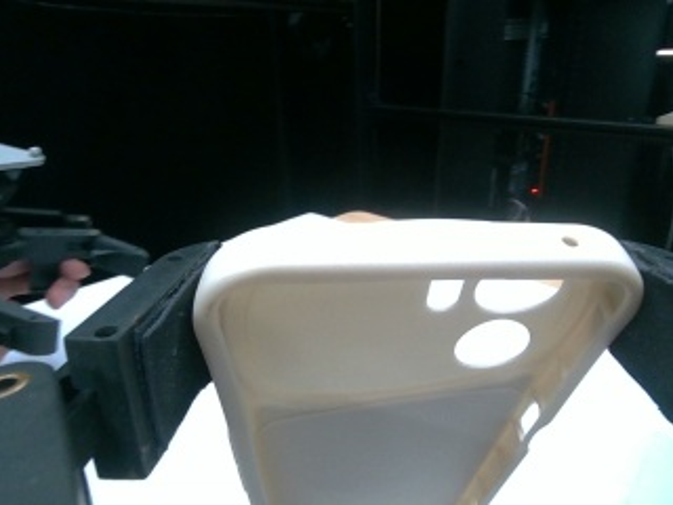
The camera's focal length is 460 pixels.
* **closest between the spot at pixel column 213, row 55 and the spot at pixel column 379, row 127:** spot at pixel column 213, row 55
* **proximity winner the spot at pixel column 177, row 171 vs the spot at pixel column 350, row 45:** spot at pixel column 177, row 171
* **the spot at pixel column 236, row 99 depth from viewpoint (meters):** 1.38
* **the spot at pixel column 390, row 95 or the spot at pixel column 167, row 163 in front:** spot at pixel column 167, row 163
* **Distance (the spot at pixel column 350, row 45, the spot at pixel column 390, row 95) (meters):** 0.21
